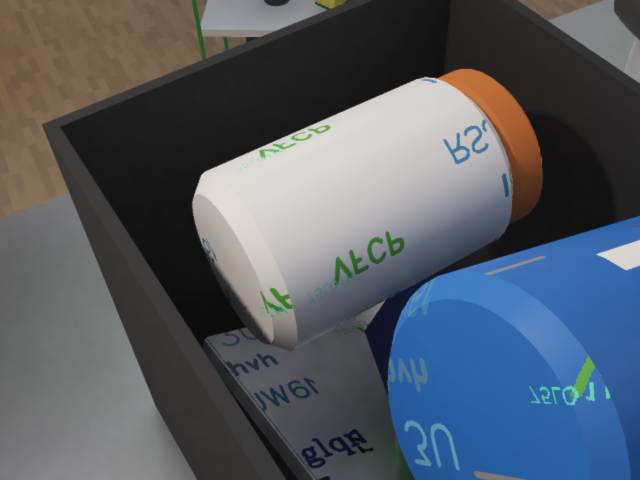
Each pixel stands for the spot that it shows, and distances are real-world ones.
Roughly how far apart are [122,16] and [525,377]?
2.138 meters

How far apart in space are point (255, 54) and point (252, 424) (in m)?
0.223

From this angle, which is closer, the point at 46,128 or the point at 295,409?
the point at 46,128

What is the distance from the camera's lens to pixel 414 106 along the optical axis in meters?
0.287

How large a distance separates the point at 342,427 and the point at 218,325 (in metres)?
0.114

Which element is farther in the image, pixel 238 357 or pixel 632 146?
pixel 238 357

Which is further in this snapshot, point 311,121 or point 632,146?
point 311,121

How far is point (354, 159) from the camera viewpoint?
0.271 m

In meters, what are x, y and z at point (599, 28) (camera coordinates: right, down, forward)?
(0.245, -0.186, 0.690)

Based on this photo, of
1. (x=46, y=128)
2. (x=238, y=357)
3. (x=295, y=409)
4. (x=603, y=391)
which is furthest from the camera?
(x=238, y=357)

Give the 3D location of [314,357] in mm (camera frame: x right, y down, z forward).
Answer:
(-3, 59, 394)

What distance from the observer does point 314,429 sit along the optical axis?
1.147 ft

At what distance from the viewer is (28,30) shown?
2.113 m

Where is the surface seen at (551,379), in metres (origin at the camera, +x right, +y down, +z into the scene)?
(0.053, 0.032, 0.180)

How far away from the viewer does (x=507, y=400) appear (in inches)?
7.61

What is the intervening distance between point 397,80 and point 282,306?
0.558ft

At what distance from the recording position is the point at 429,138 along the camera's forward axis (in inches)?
10.98

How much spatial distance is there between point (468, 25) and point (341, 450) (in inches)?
7.99

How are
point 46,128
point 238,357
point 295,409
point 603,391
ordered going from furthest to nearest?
point 238,357 → point 295,409 → point 46,128 → point 603,391

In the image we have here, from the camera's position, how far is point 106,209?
0.268 m

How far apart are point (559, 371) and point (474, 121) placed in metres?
0.129

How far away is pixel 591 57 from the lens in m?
0.312

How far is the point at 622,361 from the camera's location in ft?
0.592
